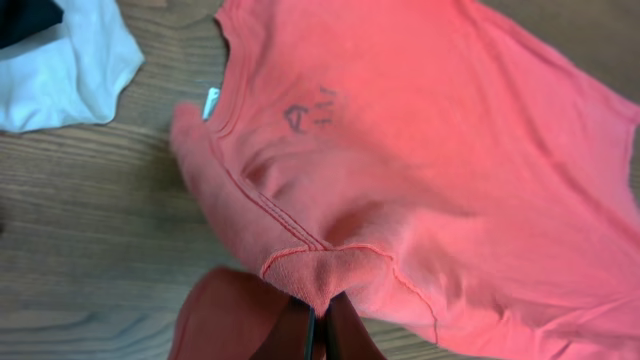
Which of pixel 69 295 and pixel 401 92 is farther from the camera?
pixel 401 92

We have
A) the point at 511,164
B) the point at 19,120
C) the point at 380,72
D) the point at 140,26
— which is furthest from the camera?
the point at 511,164

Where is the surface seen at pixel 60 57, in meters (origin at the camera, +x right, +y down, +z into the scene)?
(-0.195, -0.092, 0.240)

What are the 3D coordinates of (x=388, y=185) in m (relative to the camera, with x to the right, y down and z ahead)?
(0.070, 0.005, 0.341)

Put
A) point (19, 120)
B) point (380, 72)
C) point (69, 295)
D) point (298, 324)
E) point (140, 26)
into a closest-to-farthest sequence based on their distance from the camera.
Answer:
point (298, 324) → point (19, 120) → point (69, 295) → point (140, 26) → point (380, 72)

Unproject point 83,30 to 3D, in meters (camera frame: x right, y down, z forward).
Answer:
(-0.182, -0.115, 0.246)

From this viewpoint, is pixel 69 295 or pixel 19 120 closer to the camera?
pixel 19 120

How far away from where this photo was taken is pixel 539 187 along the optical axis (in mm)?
428

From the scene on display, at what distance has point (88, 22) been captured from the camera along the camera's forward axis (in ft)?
0.806

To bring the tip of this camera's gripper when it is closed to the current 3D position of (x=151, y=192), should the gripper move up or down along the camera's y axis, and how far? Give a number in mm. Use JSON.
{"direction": "up", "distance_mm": 23}

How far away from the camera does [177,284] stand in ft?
0.965

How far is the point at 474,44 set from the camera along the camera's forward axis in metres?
0.430

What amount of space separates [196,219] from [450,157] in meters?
0.285

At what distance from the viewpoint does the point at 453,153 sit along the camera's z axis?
1.253ft

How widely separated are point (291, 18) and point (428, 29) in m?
0.180

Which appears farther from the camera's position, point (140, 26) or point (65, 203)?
point (140, 26)

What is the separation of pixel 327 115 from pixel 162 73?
0.164 metres

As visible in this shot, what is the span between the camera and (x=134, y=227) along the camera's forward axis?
0.283 m

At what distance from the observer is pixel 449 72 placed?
1.366ft

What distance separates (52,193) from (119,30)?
0.142 metres

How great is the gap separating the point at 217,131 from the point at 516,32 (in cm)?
43.0

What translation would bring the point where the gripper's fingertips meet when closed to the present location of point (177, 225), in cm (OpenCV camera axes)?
(-13.0, 0.7, 20.0)

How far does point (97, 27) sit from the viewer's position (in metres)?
0.248

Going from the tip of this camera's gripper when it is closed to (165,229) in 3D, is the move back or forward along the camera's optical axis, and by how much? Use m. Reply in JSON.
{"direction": "forward", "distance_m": 0.196}

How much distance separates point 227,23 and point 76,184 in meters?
0.199

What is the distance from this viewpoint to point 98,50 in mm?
252

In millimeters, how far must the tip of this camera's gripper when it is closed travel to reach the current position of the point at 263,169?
205
